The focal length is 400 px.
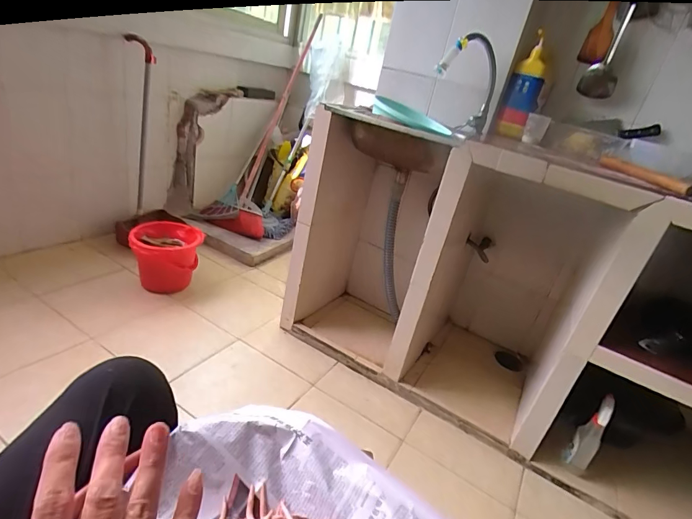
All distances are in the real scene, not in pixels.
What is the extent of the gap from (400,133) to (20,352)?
127.2 cm

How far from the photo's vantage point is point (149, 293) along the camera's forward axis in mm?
1511

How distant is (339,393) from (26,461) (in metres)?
0.89

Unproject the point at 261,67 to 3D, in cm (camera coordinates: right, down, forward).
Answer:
(-47.1, -107.6, 224.3)

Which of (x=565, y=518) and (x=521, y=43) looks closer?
(x=565, y=518)

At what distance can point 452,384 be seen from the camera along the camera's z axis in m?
1.29

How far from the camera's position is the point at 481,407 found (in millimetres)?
1224

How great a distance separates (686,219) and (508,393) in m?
0.76

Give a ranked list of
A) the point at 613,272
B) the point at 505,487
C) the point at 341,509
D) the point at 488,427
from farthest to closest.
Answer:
the point at 488,427 > the point at 505,487 > the point at 613,272 > the point at 341,509

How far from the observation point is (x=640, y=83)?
3.652 feet

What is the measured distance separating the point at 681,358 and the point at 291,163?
71.55 inches

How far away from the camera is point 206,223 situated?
2.11 meters

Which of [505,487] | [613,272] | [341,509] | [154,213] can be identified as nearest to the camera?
[341,509]

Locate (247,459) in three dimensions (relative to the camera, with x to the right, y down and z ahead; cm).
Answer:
(-11.7, 23.5, 47.2)

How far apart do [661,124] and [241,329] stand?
144.3cm

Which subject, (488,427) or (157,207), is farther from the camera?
(157,207)

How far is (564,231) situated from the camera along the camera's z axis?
1455 mm

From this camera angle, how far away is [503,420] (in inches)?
46.99

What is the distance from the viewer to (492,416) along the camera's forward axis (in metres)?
1.20

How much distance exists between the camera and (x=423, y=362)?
1.41m

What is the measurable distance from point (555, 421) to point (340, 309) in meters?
0.80

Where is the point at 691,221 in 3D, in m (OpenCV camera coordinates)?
(0.695, -0.077, 0.804)
